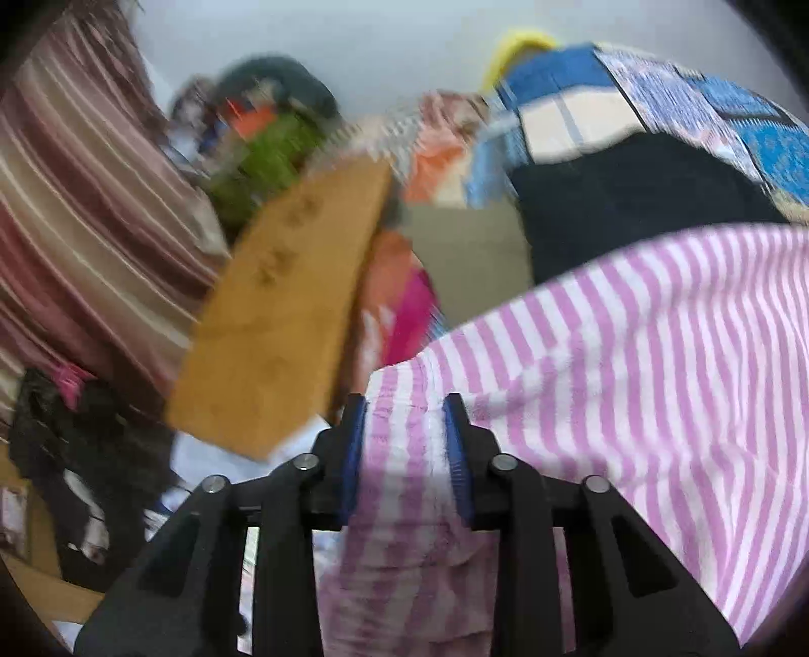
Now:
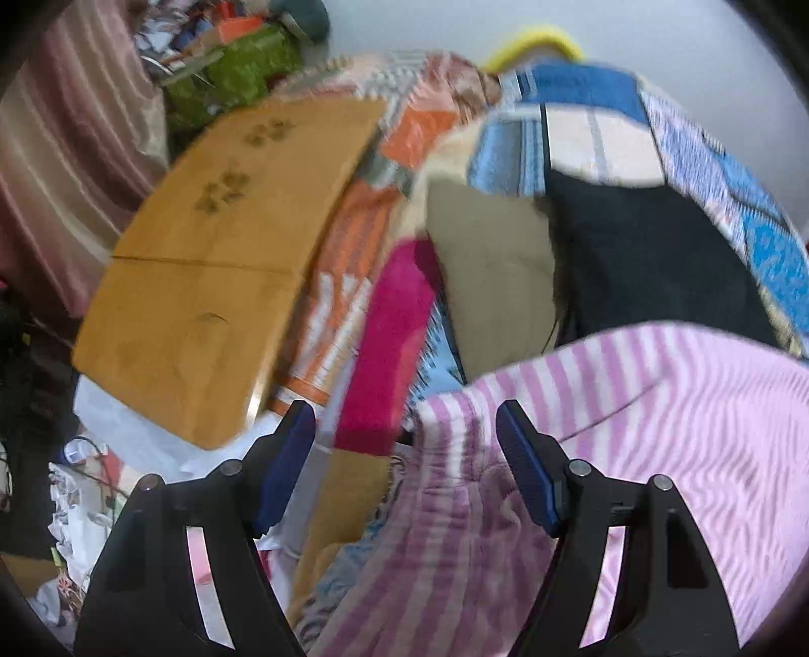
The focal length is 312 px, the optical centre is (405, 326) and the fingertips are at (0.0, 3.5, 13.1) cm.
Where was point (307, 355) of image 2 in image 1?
[363, 380]
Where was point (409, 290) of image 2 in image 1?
[413, 301]
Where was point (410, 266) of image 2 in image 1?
[417, 284]
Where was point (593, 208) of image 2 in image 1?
[552, 186]
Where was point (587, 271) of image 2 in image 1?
[548, 243]
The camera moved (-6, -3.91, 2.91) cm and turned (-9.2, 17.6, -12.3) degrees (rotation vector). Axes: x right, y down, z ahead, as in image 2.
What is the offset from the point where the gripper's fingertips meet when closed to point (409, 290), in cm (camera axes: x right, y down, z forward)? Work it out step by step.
Match in image 1: (413, 301)
Lens distortion: small
With the camera's turn undone = (413, 301) rotated by (9.2, -17.6, 12.3) degrees = (326, 239)
Shift in x = 326 - 409 = -83 px
Pixels from centre = 326 - 405 = -79 px
Depth = (focal length * move right - pixels from centre * move ahead) / shift = (312 * (-6) - (-79) * 2.91) / (-83) = (-1872 - (-229.89)) / (-83) = -1642.11 / (-83) = 19.8 cm
Right of the camera = (x - centre x) * depth / focal length = (409 - 405) * 19.8 / 312 = 0.3 cm
Down from the camera = (y - centre y) * depth / focal length = (290 - 326) * 19.8 / 312 = -2.3 cm
Offset = (right, down, depth) - fingertips = (0.3, -2.3, 19.8) - (0.0, 3.5, 13.1) = (0.3, -5.8, 6.7) cm
Between the fingers? no
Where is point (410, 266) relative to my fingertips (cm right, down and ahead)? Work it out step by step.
Match in image 1: (417, 284)
Lens distortion: small
With the camera's turn undone = (417, 284) rotated by (9.2, -17.6, 12.3) degrees = (333, 222)
Shift in x = 333 - 410 = -77 px
Pixels from centre = 333 - 405 = -72 px
Depth = (focal length * move right - pixels from centre * move ahead) / shift = (312 * (-6) - (-72) * 2.91) / (-77) = (-1872 - (-209.52)) / (-77) = -1662.48 / (-77) = 21.6 cm
Right of the camera ~ 0.4 cm
Down from the camera ~ -4.3 cm
Offset = (right, down, depth) - fingertips = (0.4, -4.3, 21.6) - (0.0, 3.5, 13.1) = (0.4, -7.8, 8.5) cm
Between the fingers? no
